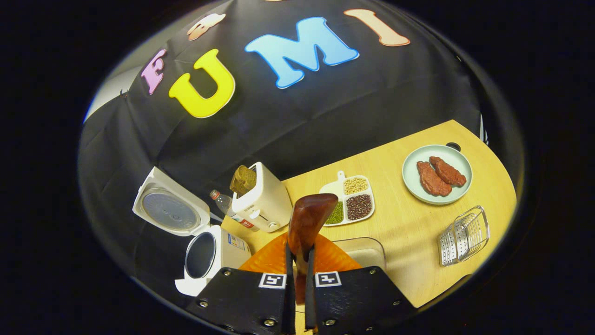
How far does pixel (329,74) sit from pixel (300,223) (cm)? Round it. 53 centimeters
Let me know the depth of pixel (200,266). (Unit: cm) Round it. 21 centimeters
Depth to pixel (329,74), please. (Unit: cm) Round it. 41 centimeters
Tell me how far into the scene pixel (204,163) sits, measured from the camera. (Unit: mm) 637 millimeters
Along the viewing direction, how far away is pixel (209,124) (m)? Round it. 0.53 meters
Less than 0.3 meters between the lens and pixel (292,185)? no
